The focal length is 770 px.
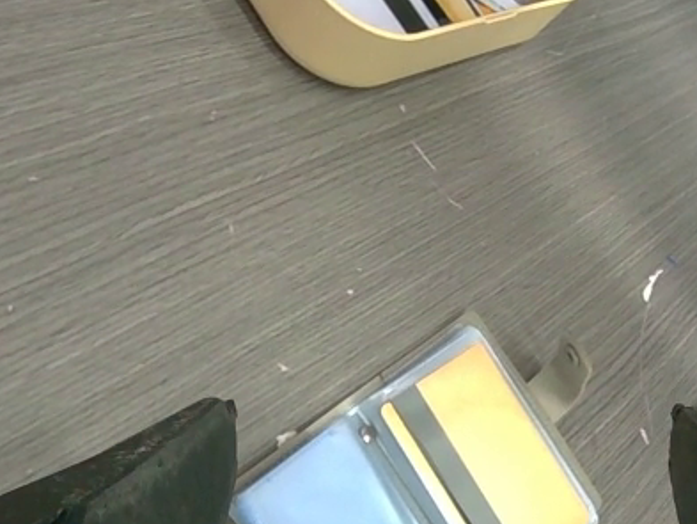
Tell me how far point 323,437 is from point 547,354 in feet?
0.426

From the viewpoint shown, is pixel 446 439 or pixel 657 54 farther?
pixel 657 54

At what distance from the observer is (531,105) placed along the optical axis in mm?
410

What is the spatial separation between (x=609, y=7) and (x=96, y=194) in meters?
0.360

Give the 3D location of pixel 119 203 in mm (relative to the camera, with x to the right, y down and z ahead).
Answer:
(-77, -19, 279)

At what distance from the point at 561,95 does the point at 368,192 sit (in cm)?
15.9

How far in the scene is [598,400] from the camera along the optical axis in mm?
345

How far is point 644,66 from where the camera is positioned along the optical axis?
19.04 inches

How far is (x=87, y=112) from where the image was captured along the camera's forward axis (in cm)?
28.9

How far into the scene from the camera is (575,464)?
31.3 cm

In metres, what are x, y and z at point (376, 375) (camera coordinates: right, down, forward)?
(0.012, 0.044, 0.294)

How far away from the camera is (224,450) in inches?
5.71

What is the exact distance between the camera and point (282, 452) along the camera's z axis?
0.257m

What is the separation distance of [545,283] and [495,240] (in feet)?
0.106

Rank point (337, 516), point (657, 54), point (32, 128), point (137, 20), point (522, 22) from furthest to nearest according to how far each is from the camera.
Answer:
point (657, 54), point (522, 22), point (137, 20), point (32, 128), point (337, 516)

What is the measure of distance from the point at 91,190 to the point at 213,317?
0.058 m

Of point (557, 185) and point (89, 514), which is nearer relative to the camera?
point (89, 514)

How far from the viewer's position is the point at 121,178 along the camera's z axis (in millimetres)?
284

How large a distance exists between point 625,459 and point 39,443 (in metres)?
0.244

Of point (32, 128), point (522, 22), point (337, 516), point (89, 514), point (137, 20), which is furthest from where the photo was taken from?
point (522, 22)

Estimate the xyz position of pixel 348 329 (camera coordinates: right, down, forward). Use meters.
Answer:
(0.001, 0.026, 0.299)

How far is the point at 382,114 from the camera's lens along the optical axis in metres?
0.355
